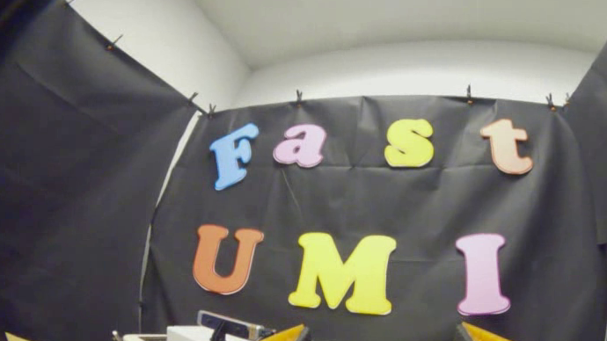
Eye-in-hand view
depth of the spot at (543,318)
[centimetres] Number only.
49.0
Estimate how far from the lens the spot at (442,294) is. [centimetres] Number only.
68.4
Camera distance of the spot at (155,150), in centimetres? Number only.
139.4
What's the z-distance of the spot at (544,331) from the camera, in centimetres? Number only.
46.3
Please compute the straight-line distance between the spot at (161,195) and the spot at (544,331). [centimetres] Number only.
176.4
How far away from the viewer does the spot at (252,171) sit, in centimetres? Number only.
123.1
